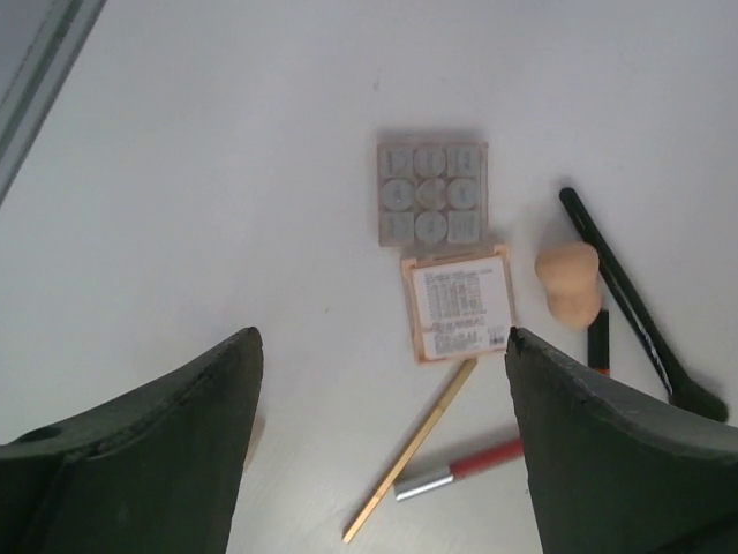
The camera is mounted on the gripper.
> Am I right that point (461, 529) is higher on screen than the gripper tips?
No.
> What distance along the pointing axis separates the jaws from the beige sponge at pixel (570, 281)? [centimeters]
About 10.6cm.
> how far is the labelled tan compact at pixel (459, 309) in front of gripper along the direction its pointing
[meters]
About 0.106m.
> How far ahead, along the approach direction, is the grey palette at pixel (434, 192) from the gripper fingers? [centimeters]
About 15.9cm.
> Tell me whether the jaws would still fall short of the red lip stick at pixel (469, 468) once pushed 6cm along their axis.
No.
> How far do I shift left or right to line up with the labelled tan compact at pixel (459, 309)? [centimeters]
Right by 4.7cm.
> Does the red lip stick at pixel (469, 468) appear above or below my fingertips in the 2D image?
Below.
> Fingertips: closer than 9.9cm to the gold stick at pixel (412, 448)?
No.
